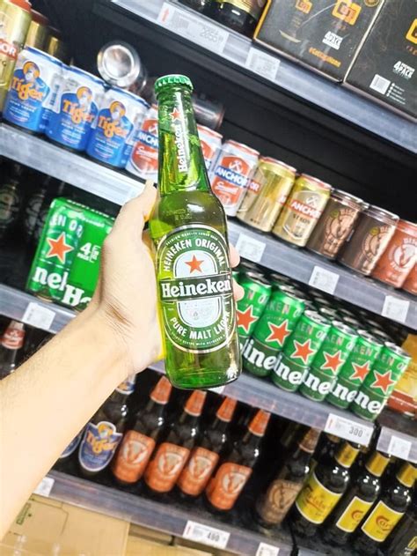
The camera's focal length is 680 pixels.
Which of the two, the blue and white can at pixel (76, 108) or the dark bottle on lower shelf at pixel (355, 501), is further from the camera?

The dark bottle on lower shelf.

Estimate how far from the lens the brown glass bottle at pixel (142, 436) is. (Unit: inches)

50.6 inches.

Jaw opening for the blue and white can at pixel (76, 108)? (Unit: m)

0.072 meters.

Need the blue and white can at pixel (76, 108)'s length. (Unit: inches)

5.0 inches.

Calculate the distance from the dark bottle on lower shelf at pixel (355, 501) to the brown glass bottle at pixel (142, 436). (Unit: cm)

43.4 centimeters.

